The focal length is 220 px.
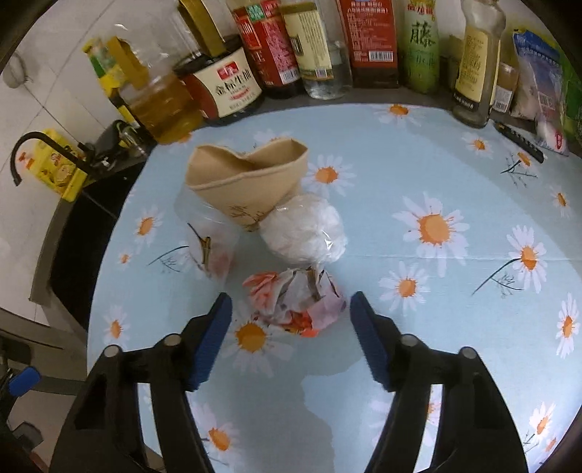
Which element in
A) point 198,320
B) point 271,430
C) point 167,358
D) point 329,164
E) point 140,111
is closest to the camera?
point 167,358

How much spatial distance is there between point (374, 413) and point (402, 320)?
2.66 inches

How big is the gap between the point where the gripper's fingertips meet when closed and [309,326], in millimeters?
26

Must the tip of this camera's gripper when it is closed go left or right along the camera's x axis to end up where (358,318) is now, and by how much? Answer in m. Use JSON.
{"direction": "right", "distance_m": 0.032}

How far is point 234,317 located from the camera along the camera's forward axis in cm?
16.3

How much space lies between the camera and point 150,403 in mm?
147

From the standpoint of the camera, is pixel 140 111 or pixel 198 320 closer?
pixel 198 320

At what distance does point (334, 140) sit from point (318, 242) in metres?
0.137

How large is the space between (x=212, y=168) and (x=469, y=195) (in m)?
0.209

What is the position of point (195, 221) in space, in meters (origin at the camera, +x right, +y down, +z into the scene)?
(-0.096, -0.021, 0.216)

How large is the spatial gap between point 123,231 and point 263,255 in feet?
0.749

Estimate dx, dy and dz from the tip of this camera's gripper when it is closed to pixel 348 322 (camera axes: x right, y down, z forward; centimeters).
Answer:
(3.9, 1.8, 1.0)

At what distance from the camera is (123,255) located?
0.235 metres

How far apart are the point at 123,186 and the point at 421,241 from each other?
0.570 meters

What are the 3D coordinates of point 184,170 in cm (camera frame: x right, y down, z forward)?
(-13.7, -9.4, 26.1)

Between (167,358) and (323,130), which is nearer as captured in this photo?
(167,358)

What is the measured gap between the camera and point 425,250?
0.467 feet

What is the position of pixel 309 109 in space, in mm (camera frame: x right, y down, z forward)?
(26, -164, 242)

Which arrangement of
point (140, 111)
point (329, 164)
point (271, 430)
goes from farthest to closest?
1. point (140, 111)
2. point (329, 164)
3. point (271, 430)

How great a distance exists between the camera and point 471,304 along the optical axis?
0.115 m

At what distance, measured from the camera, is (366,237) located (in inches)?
6.30

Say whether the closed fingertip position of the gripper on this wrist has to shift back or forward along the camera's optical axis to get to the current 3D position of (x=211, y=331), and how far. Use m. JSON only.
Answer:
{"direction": "back", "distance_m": 0.042}

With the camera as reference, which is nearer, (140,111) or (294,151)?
(294,151)

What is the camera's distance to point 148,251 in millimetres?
221

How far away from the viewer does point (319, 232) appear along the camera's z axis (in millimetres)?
124

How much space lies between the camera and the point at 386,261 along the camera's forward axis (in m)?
0.149

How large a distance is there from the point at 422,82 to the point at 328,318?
303 mm
